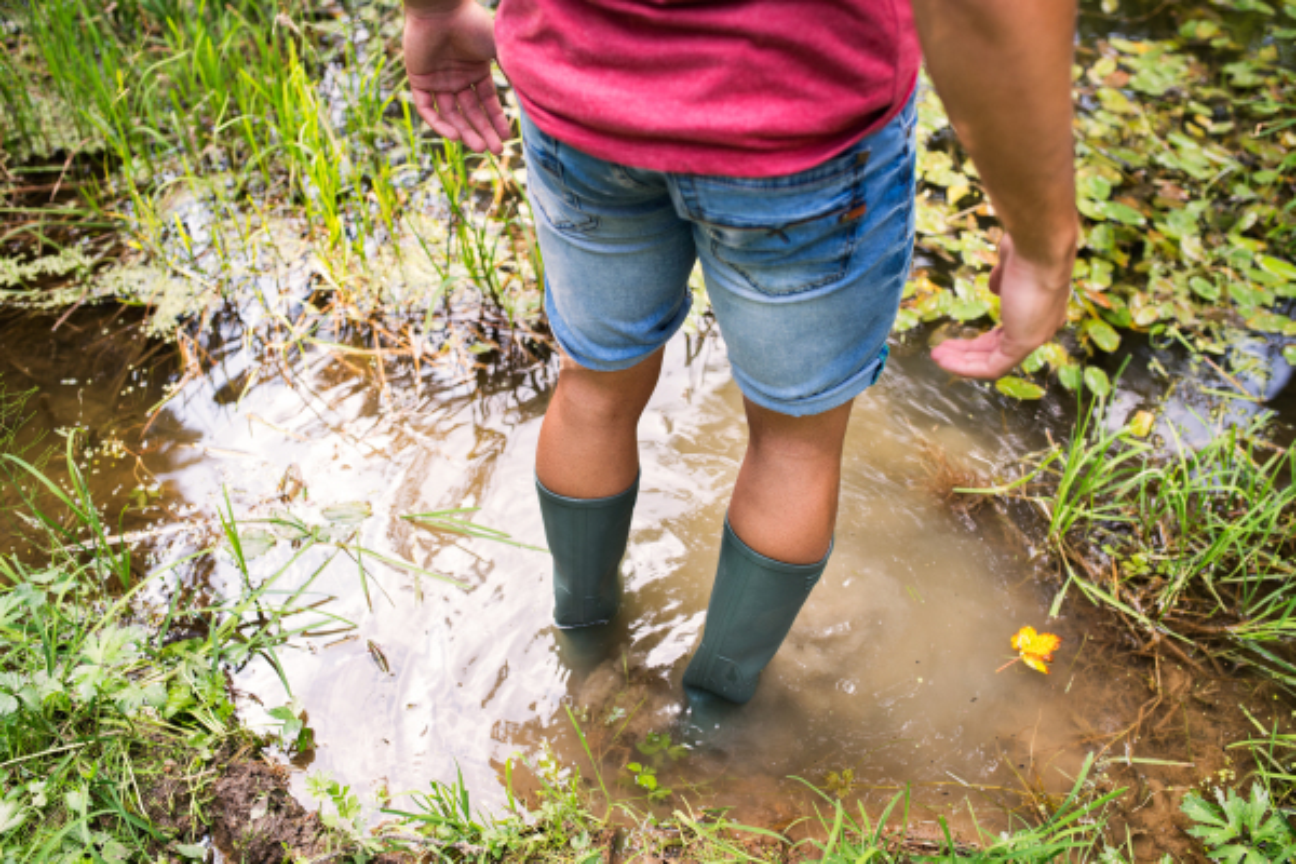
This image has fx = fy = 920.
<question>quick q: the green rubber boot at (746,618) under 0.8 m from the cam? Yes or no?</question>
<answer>no</answer>
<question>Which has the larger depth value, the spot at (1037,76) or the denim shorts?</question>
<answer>the denim shorts</answer>
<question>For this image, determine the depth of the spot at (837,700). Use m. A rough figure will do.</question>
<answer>approx. 1.7 m</answer>
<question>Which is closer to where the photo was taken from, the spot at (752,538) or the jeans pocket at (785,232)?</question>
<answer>the jeans pocket at (785,232)</answer>
